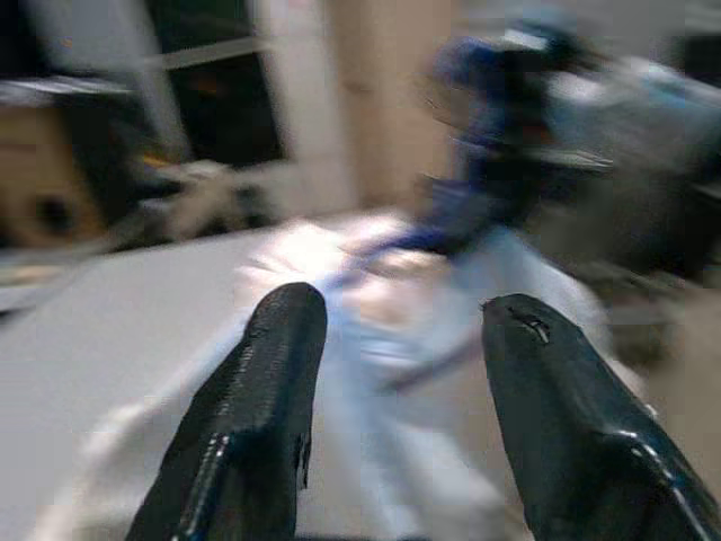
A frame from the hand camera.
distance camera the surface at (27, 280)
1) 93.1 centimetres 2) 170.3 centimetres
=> 1
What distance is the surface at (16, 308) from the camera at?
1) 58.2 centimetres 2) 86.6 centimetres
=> 2
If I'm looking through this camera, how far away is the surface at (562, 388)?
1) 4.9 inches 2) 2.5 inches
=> 2
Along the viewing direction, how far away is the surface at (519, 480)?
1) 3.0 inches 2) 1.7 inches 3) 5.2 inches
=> 1
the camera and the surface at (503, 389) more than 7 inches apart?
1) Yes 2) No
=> 2
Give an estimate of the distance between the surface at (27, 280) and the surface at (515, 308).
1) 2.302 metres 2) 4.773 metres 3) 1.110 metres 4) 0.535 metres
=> 3
